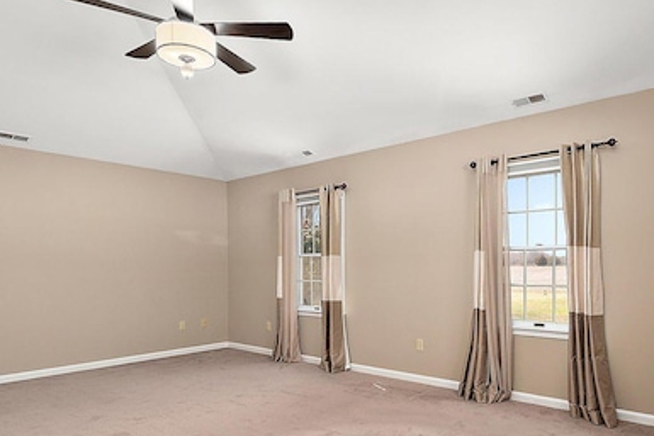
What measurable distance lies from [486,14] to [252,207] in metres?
4.20

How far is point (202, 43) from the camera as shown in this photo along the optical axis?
2842 mm

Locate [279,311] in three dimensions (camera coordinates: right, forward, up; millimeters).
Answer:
(-632, 5804, -1286)

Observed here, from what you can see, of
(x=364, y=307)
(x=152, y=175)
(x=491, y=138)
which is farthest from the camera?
(x=152, y=175)

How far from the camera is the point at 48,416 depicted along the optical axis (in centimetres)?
356

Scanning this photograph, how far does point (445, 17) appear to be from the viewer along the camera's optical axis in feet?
11.0

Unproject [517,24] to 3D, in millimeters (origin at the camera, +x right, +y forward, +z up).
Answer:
(1359, 3246, 1350)

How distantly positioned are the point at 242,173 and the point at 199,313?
7.08 feet

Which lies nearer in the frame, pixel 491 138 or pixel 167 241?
pixel 491 138

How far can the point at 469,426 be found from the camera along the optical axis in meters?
3.17

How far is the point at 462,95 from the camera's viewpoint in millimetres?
4032

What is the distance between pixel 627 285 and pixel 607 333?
0.41 m

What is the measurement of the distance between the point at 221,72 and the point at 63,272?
302 cm

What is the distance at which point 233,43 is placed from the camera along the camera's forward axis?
4.14 metres

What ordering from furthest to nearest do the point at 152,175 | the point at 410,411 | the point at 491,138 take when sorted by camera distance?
the point at 152,175 > the point at 491,138 > the point at 410,411

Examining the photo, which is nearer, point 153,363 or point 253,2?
point 253,2

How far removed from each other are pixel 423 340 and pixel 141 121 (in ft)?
13.5

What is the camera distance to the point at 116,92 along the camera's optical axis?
4.95 metres

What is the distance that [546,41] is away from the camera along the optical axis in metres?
3.31

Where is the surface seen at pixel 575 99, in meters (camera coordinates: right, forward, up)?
(2.07, 3.72, 0.96)

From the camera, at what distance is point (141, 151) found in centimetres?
585

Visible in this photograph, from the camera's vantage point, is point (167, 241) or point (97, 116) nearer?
point (97, 116)

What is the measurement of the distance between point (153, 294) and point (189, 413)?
109 inches
